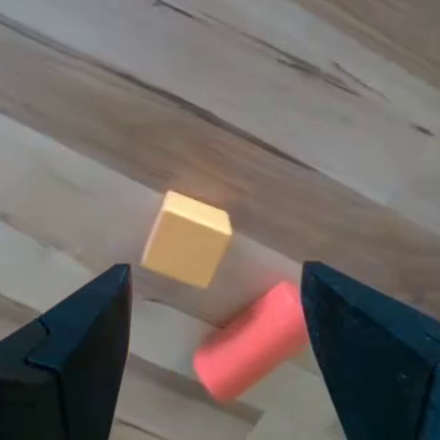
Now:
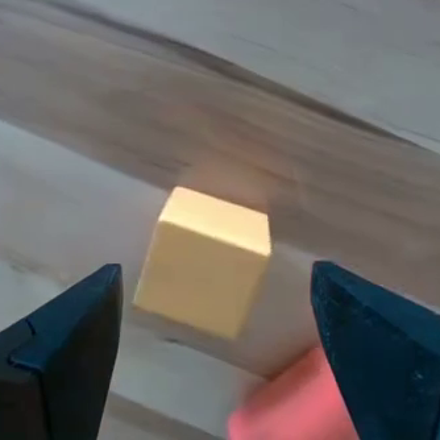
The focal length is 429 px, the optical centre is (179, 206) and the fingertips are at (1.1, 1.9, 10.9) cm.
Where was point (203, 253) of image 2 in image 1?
[191, 231]
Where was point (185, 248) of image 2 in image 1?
[179, 229]
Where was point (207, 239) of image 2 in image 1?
[194, 222]
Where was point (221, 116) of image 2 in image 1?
[201, 146]
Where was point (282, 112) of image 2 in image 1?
[240, 146]
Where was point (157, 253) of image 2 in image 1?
[160, 231]
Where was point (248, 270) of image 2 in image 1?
[217, 245]
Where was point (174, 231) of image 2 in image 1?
[173, 217]
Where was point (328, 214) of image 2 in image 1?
[266, 212]
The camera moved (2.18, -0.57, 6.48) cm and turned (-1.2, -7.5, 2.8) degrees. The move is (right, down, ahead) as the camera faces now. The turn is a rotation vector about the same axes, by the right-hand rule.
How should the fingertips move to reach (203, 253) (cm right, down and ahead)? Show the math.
Match in image 1: (191, 231)
Lens distortion: small
With the camera's turn undone = (191, 231) rotated by (1.2, 7.5, -2.8) degrees = (249, 220)
Shift in x = 249 - 203 = 46 px
Pixels from centre = 249 - 179 = 70 px
Depth = (focal length * move right - pixels from centre * move ahead) / shift = (429 * 2.18 - 70 * 6.48) / 46 = (935.22 - 453.6) / 46 = 481.62 / 46 = 10.5 cm
Right of the camera = (x - centre x) * depth / focal length = (203 - 179) * 10.5 / 429 = 0.6 cm
Down from the camera = (y - centre y) * depth / focal length = (253 - 206) * 10.5 / 429 = 1.2 cm
Offset = (right, down, depth) - fingertips = (0.6, 1.2, 10.5) - (1.1, 1.9, 10.9) = (-0.5, -0.7, -0.4) cm
Would closing now pinch that exact spot? yes
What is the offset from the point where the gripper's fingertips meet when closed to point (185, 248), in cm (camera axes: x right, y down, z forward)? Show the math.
Match in image 1: (179, 229)
Lens distortion: small
With the camera's turn undone = (179, 229) rotated by (1.2, 7.5, -2.8) degrees = (236, 219)
Shift in x = 236 - 185 = 51 px
Pixels from centre = 236 - 179 = 57 px
Depth = (focal length * move right - pixels from centre * move ahead) / shift = (429 * 2.18 - 57 * 6.48) / 51 = (935.22 - 369.36) / 51 = 565.86 / 51 = 11.1 cm
Right of the camera = (x - centre x) * depth / focal length = (185 - 179) * 11.1 / 429 = 0.2 cm
Down from the camera = (y - centre y) * depth / focal length = (248 - 206) * 11.1 / 429 = 1.1 cm
Offset = (right, down, depth) - fingertips = (0.2, 1.1, 11.1) - (1.1, 1.9, 10.9) = (-0.9, -0.8, 0.2) cm
Would closing now pinch that exact spot? yes
